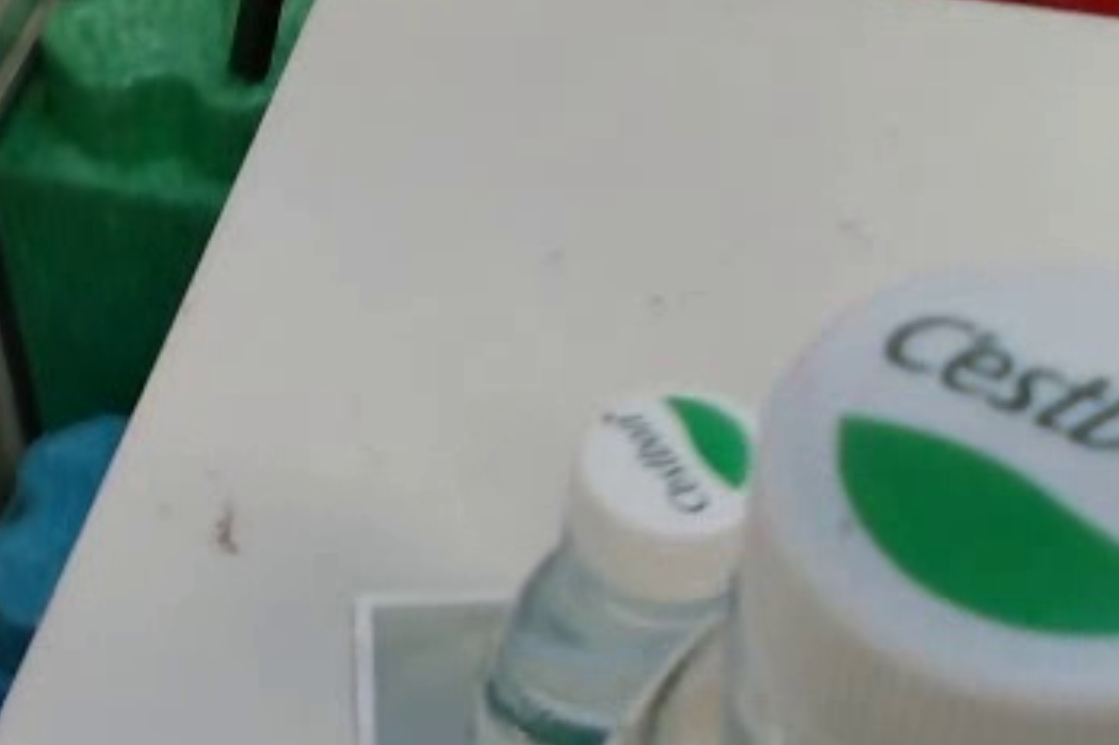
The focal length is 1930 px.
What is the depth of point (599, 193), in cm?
62.2
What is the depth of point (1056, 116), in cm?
64.9
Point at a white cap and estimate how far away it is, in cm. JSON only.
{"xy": [660, 503], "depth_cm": 28.5}
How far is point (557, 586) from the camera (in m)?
0.306
